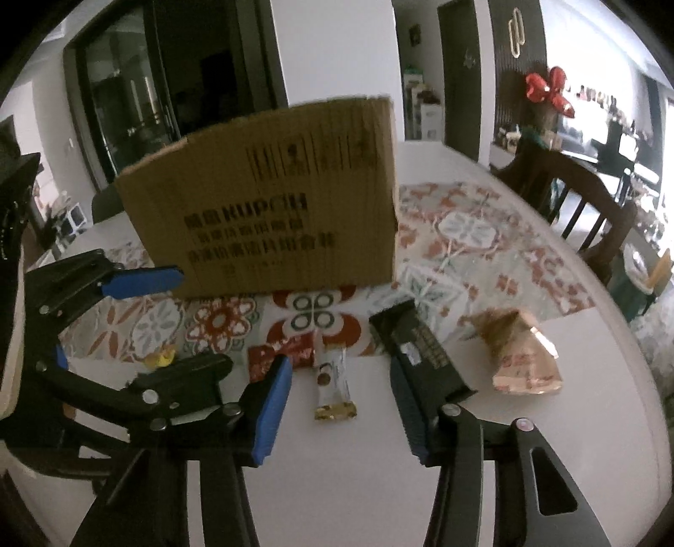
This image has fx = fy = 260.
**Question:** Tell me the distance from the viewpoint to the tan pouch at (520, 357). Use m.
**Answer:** From the lens, the tan pouch at (520, 357) is about 0.124 meters away.

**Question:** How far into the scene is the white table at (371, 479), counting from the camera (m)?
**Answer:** The camera is separated from the white table at (371, 479) by 0.121 meters.

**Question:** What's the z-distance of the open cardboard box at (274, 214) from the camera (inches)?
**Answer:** The distance between the lens and the open cardboard box at (274, 214) is 6.9 inches.

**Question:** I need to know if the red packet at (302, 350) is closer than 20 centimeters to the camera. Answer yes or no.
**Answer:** Yes.

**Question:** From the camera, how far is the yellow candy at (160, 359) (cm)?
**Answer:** The distance between the lens and the yellow candy at (160, 359) is 17.2 centimeters.

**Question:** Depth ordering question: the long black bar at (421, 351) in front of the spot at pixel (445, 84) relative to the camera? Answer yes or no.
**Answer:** Yes.

